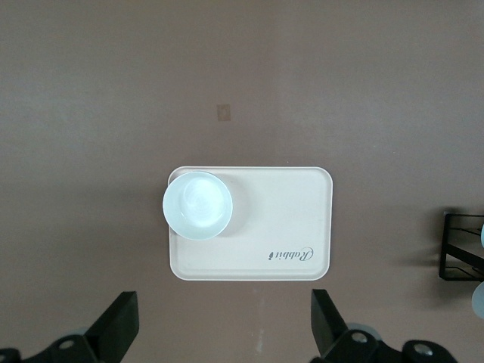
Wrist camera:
Q: How wide does the hand have to open to take the bowl? Answer in inches.
A: 4.7 in
Q: Could you estimate how far the tray is from the camera? Answer in inches.
A: 22.1 in
